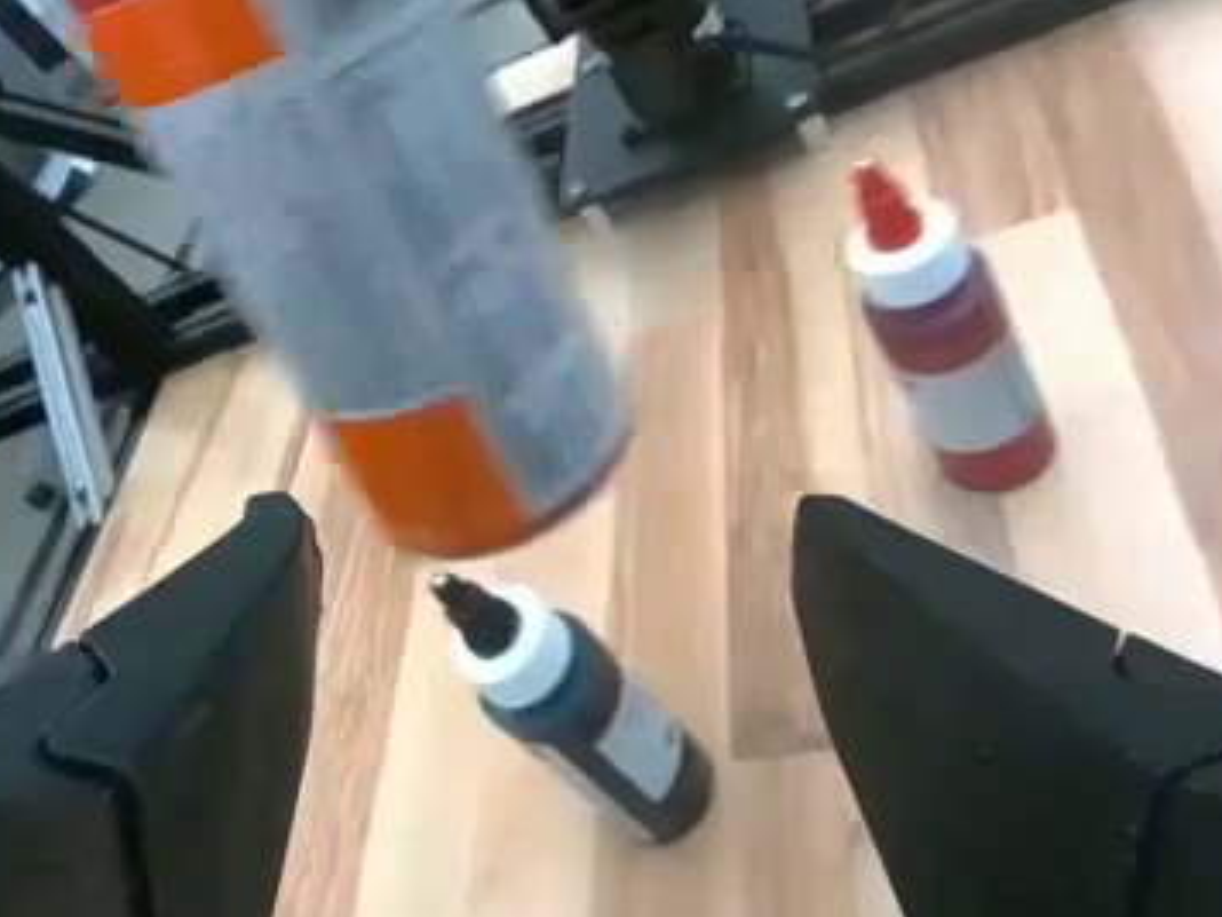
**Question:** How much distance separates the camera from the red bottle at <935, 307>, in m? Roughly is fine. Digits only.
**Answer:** 0.29

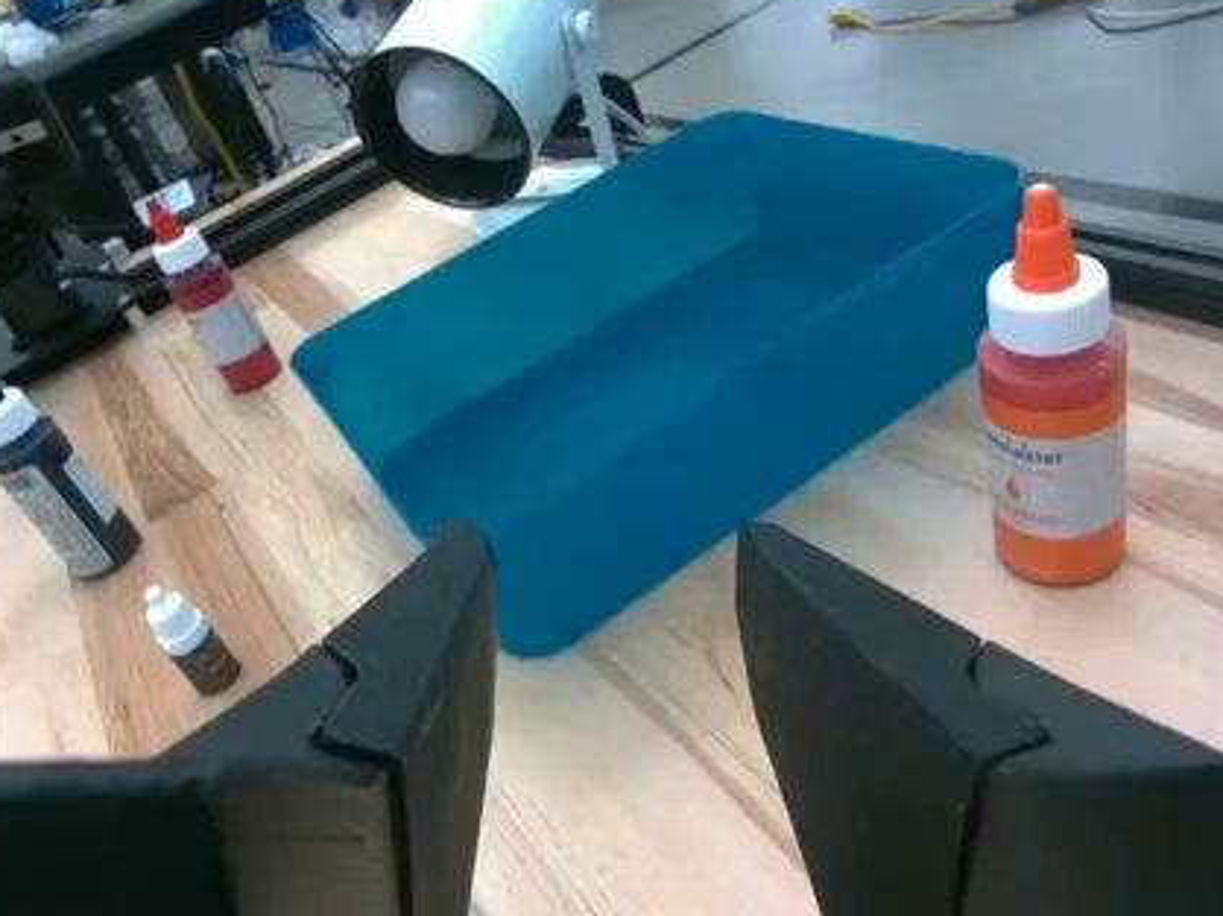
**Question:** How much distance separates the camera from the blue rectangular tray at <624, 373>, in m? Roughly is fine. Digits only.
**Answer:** 0.44

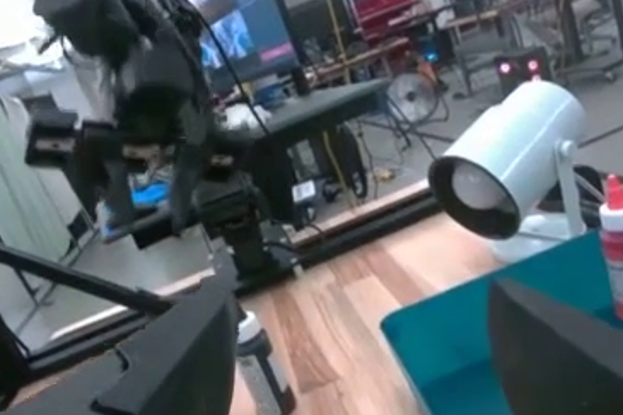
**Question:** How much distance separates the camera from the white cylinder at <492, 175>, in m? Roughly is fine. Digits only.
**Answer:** 0.52

